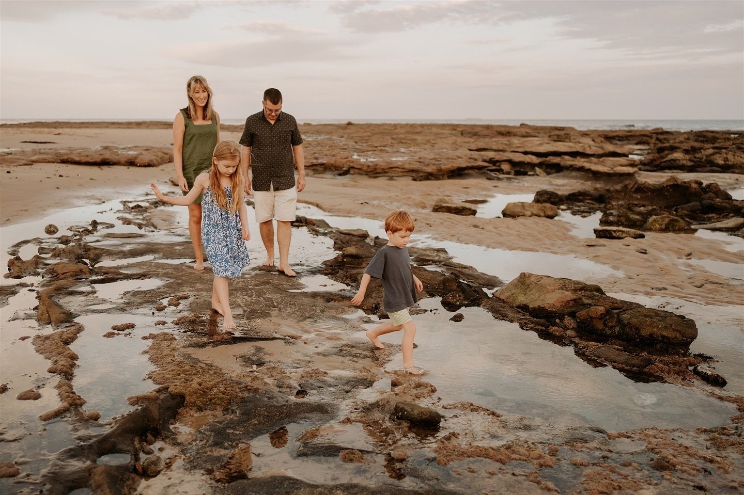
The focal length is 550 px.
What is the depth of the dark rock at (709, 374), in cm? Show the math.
Endpoints: (693, 366), (725, 386)
Real size: about 29.5 cm
Size in the image = sqrt((725 - 693)^2 + (386 - 366)^2) = 38 px
Distance = focal length * real size / size in the image = 550 * 29.5 / 38 = 427.0 cm
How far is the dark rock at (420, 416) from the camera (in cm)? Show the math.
Endpoints: (393, 407), (440, 421)
Real size: about 30.5 cm
Size in the image = sqrt((440 - 393)^2 + (421 - 407)^2) = 49 px
Distance = focal length * real size / size in the image = 550 * 30.5 / 49 = 342.3 cm
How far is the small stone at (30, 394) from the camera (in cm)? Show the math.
Endpoints: (17, 395), (41, 395)
Real size: about 15.1 cm
Size in the image = 41 - 17 = 24 px
Distance = focal length * real size / size in the image = 550 * 15.1 / 24 = 346.0 cm
